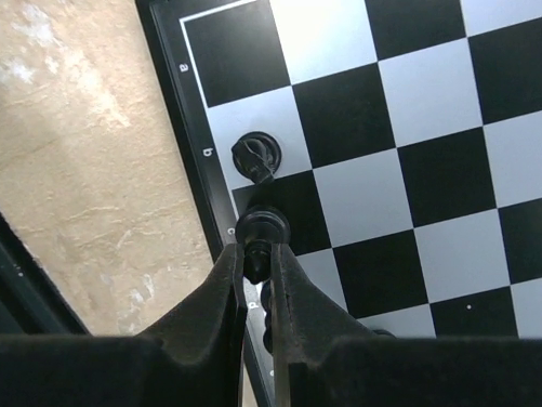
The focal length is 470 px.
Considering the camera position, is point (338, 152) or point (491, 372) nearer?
point (491, 372)

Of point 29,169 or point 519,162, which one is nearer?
point 519,162

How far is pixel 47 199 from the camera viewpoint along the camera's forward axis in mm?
200

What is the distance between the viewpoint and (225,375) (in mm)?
69

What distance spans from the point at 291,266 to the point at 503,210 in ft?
0.329

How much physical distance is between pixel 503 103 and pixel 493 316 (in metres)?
0.082

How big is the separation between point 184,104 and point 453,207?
10.7 cm

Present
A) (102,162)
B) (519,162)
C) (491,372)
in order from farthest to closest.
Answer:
(102,162) → (519,162) → (491,372)

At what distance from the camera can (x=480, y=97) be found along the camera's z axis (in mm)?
168

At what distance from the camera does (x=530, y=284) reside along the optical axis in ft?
0.597

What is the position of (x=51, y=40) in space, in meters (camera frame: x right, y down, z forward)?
(-0.088, -0.065, 0.185)

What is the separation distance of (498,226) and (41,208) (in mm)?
186

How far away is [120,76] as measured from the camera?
0.614ft

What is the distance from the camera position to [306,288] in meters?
0.103

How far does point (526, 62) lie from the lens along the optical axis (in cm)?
16.5

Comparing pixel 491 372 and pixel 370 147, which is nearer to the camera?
pixel 491 372

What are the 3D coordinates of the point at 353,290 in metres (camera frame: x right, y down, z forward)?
(0.032, 0.034, 0.185)

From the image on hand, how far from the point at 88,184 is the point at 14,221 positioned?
0.038 metres

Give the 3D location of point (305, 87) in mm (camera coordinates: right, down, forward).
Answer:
(12, -42, 169)

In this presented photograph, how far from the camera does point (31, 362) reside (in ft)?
0.107

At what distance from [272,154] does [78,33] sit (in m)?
0.093

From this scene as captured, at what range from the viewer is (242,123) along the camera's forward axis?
0.173 meters

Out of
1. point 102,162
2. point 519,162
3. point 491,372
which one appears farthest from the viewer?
point 102,162
